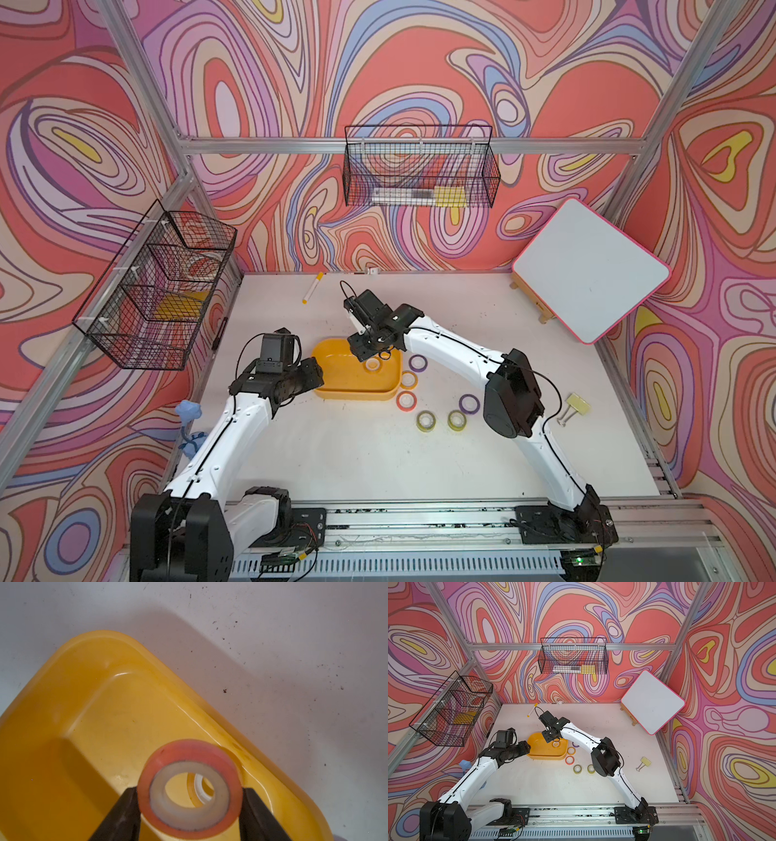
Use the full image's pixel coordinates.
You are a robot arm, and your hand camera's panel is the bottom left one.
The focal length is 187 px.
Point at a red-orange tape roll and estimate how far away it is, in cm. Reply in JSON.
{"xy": [189, 755], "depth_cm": 9.0}
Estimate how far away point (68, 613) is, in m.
0.21
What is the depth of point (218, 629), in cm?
20.2
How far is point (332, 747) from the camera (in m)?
0.18
